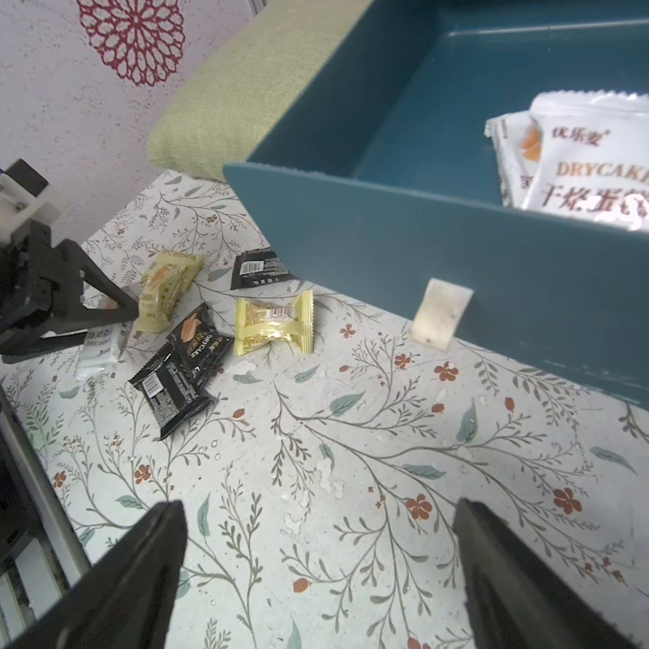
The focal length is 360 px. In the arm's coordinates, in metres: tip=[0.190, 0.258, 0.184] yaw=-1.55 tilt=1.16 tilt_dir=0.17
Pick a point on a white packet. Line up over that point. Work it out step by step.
White packet: at (623, 145)
Going straight down, the gripper lands at: (408, 584)
Offset right in the image ~ 0.106 m
Offset up in the image ~ 0.093 m
Image right, in the arm's axes = (cos(yaw), sin(yaw)) = (cos(-1.55), sin(-1.55)) = (0.021, -1.000)
Image up, in the arm's axes = (-sin(yaw), cos(yaw)) = (1.000, 0.021)
Move = offset right * image right + offset up * image up = 0.106 * (0.021, -1.000) + 0.093 * (1.000, 0.021) = (0.095, -0.104) m
Target = tip + move = (0.190, 0.258) + (0.095, -0.104) = (0.285, 0.154) m
Length of the move = sqrt(0.095**2 + (-0.104)**2) = 0.141 m
Already lined up (within 0.02 m)? 0.141 >= 0.02, so no
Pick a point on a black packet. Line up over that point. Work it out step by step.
Black packet: at (202, 345)
Going straight down, the gripper lands at: (408, 584)
Offset right in the image ~ -0.169 m
Offset up in the image ~ 0.181 m
Image right, in the arm's axes = (cos(yaw), sin(yaw)) = (cos(-1.55), sin(-1.55)) = (0.021, -1.000)
Image up, in the arm's axes = (-sin(yaw), cos(yaw)) = (1.000, 0.021)
Move = offset right * image right + offset up * image up = -0.169 * (0.021, -1.000) + 0.181 * (1.000, 0.021) = (0.177, 0.173) m
Target = tip + move = (0.190, 0.258) + (0.177, 0.173) = (0.367, 0.431) m
Length of the move = sqrt(0.177**2 + 0.173**2) = 0.248 m
Already lined up (within 0.02 m)? 0.248 >= 0.02, so no
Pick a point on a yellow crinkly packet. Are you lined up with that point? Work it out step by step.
Yellow crinkly packet: at (266, 323)
Going straight down, the gripper lands at: (408, 584)
Offset right in the image ~ -0.096 m
Offset up in the image ~ 0.184 m
Image right, in the arm's axes = (cos(yaw), sin(yaw)) = (cos(-1.55), sin(-1.55)) = (0.021, -1.000)
Image up, in the arm's axes = (-sin(yaw), cos(yaw)) = (1.000, 0.021)
Move = offset right * image right + offset up * image up = -0.096 * (0.021, -1.000) + 0.184 * (1.000, 0.021) = (0.182, 0.100) m
Target = tip + move = (0.190, 0.258) + (0.182, 0.100) = (0.372, 0.358) m
Length of the move = sqrt(0.182**2 + 0.100**2) = 0.208 m
Lined up (within 0.02 m)? 0.208 >= 0.02, so no
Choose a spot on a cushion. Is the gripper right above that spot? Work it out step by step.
Cushion: at (245, 86)
Going straight down, the gripper lands at: (408, 584)
Offset right in the image ~ -0.096 m
Offset up in the image ~ 0.402 m
Image right, in the arm's axes = (cos(yaw), sin(yaw)) = (cos(-1.55), sin(-1.55)) = (0.021, -1.000)
Image up, in the arm's axes = (-sin(yaw), cos(yaw)) = (1.000, 0.021)
Move = offset right * image right + offset up * image up = -0.096 * (0.021, -1.000) + 0.402 * (1.000, 0.021) = (0.400, 0.104) m
Target = tip + move = (0.190, 0.258) + (0.400, 0.104) = (0.590, 0.362) m
Length of the move = sqrt(0.400**2 + 0.104**2) = 0.413 m
Lined up (within 0.02 m)? 0.413 >= 0.02, so no
